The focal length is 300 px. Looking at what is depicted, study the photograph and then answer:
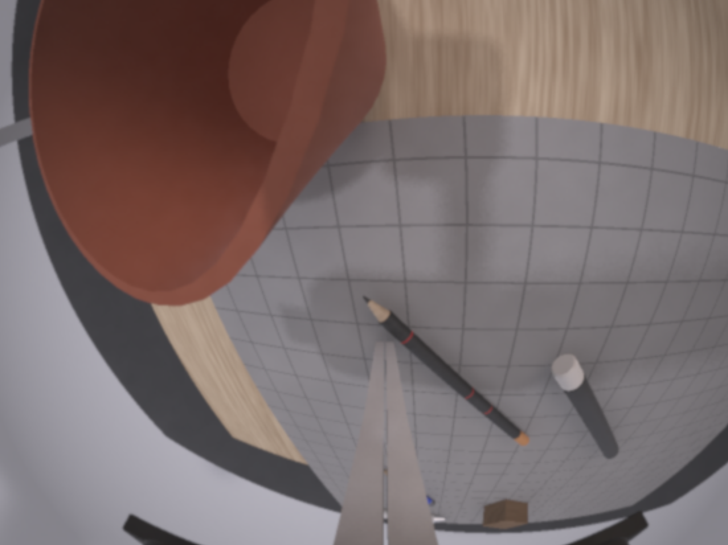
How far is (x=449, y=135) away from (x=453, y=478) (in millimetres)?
260

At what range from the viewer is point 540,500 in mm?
219

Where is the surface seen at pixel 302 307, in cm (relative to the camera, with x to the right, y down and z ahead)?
(-3.0, 1.7, 14.3)

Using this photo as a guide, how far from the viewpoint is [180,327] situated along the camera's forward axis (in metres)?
0.195

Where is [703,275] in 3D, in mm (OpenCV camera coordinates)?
(155, 4, 74)

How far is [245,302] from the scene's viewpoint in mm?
154

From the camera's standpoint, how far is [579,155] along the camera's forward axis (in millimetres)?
75

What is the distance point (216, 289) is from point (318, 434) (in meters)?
0.221

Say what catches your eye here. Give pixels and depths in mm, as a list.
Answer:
- pen (444, 371): 131 mm
- block (506, 513): 210 mm
- marker (584, 402): 112 mm
- cup (196, 97): 80 mm

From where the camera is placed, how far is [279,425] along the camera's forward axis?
0.230 m

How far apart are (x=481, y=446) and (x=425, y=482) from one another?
0.094 meters

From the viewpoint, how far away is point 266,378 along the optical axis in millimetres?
190

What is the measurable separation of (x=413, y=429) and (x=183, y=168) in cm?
18.8

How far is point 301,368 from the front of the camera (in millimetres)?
171

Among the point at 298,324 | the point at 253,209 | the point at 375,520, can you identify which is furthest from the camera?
the point at 298,324

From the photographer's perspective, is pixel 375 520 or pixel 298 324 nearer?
pixel 375 520

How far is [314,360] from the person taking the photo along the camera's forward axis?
16.3 cm
